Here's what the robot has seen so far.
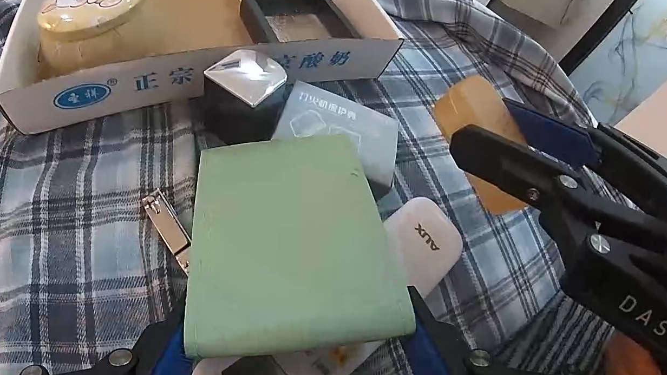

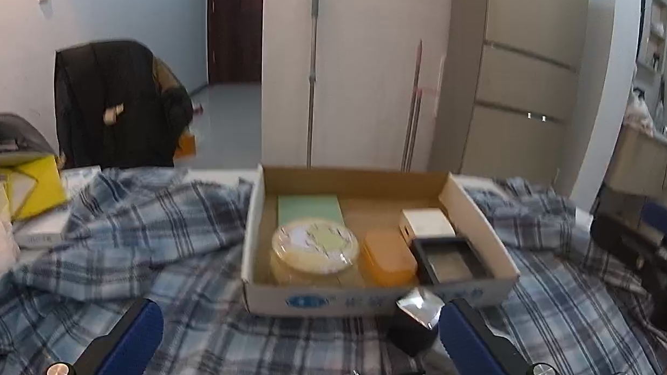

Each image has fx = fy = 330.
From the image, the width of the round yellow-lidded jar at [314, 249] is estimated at 6.8 centimeters.
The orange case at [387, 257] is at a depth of 29.2 centimeters.
